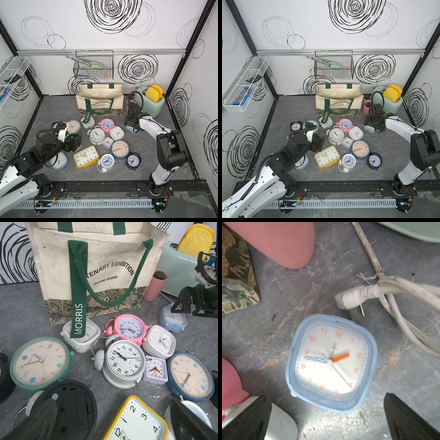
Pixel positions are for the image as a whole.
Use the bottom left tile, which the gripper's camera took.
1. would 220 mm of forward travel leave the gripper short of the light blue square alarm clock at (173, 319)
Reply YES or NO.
YES
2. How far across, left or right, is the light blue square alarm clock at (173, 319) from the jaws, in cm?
right 22.1 cm
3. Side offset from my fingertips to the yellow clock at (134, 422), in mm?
right 45 mm
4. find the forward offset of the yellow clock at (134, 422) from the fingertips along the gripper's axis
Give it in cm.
8.8 cm
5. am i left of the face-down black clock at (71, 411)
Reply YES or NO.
NO
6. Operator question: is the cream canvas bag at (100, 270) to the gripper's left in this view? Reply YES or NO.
YES
